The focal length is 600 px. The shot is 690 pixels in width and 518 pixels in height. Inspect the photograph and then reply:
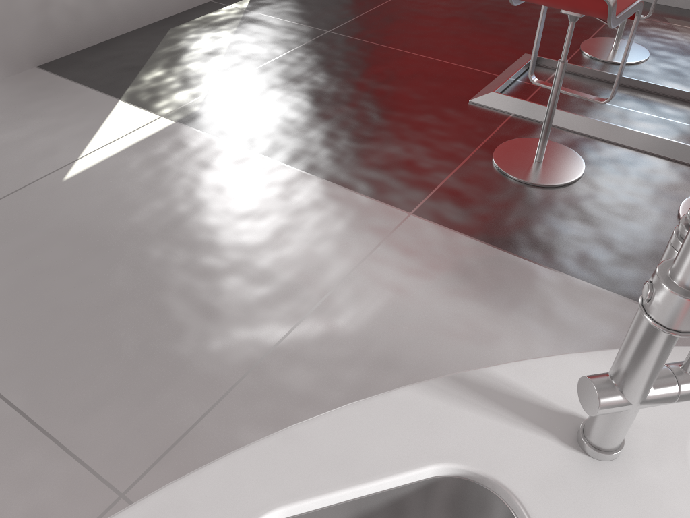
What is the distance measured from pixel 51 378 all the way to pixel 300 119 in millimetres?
1812

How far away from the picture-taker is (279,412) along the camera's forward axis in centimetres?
175

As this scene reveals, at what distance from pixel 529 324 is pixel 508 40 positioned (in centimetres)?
259

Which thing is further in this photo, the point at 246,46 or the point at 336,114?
the point at 246,46

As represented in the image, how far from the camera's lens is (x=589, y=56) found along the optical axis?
374 cm

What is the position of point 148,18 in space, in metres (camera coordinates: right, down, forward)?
(-1.36, -1.67, 4.14)

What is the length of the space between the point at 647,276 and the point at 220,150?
76.2 inches

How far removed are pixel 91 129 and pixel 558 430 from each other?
2.92m

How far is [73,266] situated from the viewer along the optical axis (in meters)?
2.24

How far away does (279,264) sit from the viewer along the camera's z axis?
2.25 meters

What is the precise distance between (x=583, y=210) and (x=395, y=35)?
6.86 ft

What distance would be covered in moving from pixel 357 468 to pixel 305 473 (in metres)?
0.06

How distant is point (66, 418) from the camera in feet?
5.69

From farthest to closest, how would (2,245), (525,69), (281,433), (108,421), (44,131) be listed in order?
(525,69), (44,131), (2,245), (108,421), (281,433)

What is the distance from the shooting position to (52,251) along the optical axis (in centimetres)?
230

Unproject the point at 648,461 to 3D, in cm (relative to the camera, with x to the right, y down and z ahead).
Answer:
(34, 22, 67)

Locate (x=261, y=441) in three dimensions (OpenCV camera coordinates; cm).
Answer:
(-10, 21, 68)

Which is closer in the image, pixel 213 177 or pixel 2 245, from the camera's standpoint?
pixel 2 245

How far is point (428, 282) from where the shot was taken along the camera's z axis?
2.18 meters

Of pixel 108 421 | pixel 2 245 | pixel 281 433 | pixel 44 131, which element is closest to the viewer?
pixel 281 433

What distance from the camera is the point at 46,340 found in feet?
6.43

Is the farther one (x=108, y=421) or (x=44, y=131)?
(x=44, y=131)

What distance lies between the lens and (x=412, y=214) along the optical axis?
8.16 feet
